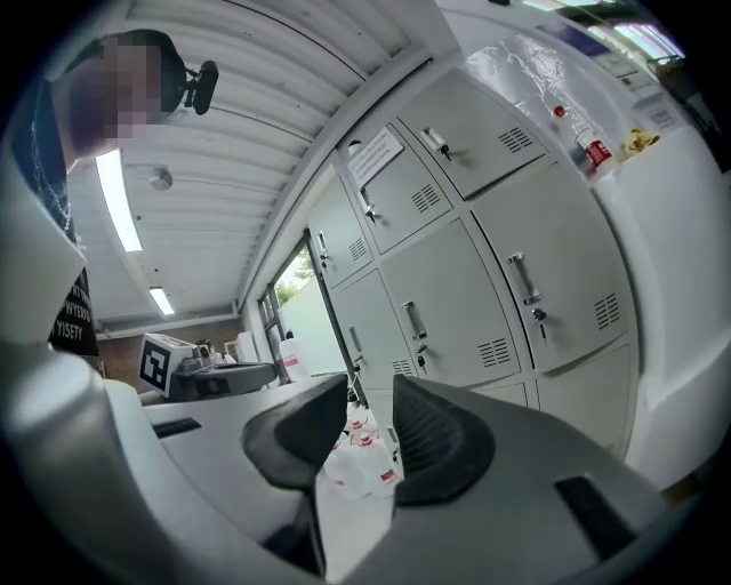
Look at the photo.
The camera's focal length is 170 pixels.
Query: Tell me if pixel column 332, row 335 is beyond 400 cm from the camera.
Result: no
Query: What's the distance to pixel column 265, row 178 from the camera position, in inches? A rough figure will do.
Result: The camera is 59 in from pixel column 265, row 178.
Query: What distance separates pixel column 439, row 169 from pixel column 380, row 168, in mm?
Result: About 210 mm, straight-line.
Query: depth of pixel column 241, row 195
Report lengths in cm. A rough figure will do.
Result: About 153 cm.
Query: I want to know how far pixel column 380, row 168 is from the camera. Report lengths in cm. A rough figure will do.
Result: It's 52 cm away.
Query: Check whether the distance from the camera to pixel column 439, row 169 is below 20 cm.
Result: no
